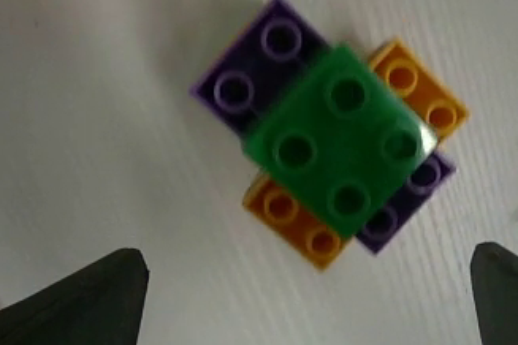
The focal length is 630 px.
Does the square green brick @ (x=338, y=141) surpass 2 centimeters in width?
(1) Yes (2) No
1

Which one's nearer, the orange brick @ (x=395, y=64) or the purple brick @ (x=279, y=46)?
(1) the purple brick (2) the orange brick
1

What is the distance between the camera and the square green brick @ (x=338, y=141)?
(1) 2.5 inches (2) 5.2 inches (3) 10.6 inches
2

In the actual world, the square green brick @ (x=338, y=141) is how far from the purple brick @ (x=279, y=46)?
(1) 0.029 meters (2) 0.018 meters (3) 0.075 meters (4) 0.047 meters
1

